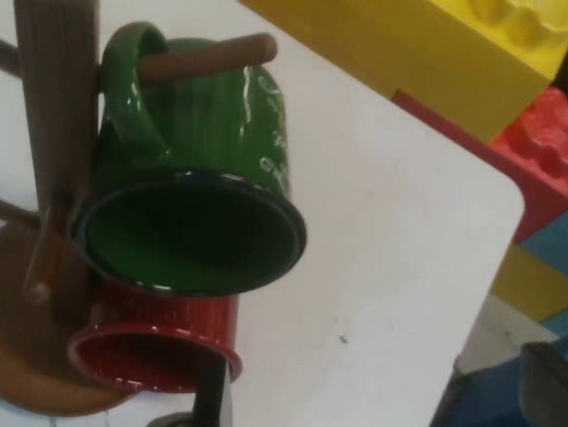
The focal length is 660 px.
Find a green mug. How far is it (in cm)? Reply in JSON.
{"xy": [190, 213], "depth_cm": 30.8}
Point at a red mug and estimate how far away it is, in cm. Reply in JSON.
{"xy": [141, 354], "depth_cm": 42.4}
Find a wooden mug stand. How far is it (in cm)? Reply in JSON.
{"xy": [27, 294], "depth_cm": 23.0}
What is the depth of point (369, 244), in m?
0.546
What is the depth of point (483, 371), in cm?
110.9
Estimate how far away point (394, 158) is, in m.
0.587
